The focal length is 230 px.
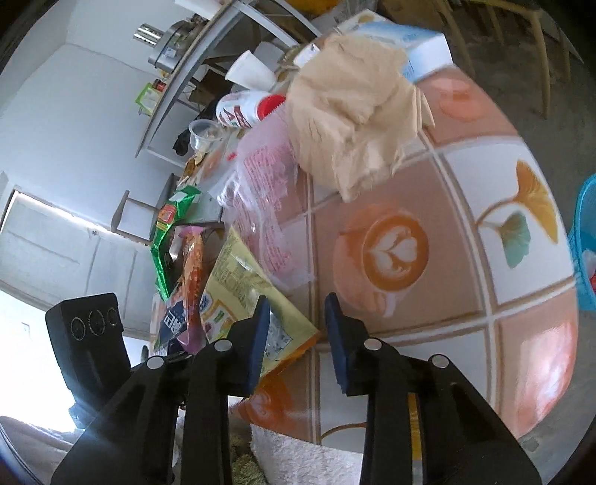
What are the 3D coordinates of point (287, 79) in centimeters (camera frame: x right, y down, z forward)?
(-1.5, -29.6, 32.8)

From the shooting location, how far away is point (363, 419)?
9.1 centimetres

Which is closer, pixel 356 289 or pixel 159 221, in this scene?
pixel 356 289

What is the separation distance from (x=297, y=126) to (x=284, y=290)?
0.121m

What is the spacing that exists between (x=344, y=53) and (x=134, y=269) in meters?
2.238

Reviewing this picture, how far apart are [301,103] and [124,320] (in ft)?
7.239

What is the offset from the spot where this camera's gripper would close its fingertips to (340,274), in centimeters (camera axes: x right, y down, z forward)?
(2.6, -2.0, 0.7)

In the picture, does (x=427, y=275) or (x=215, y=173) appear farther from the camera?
(x=215, y=173)

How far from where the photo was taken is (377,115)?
12.6 centimetres

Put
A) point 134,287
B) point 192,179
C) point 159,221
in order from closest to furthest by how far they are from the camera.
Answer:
1. point 159,221
2. point 192,179
3. point 134,287

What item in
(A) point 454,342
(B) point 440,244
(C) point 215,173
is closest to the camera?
(A) point 454,342

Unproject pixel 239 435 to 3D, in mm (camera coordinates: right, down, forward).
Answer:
(-70, 238, 211)

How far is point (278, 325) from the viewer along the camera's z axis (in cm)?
12.7

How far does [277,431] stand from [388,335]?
4.22 inches

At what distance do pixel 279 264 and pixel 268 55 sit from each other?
1.472 m

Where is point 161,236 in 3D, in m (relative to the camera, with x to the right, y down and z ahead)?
(-0.197, -0.016, 0.296)

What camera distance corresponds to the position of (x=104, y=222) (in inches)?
54.98

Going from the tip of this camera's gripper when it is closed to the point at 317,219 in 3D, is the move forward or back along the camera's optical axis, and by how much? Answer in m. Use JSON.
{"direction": "forward", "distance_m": 0.036}

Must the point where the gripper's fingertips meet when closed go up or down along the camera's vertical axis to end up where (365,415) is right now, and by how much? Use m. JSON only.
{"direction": "down", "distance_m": 0.050}

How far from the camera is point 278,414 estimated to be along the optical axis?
0.129 metres

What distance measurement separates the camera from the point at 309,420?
112mm

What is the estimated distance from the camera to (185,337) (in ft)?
0.646

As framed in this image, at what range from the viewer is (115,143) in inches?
55.39

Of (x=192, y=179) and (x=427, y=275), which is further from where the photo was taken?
(x=192, y=179)

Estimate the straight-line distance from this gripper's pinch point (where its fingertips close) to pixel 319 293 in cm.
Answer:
2.1

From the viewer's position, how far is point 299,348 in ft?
0.397

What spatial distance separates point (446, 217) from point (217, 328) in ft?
0.543
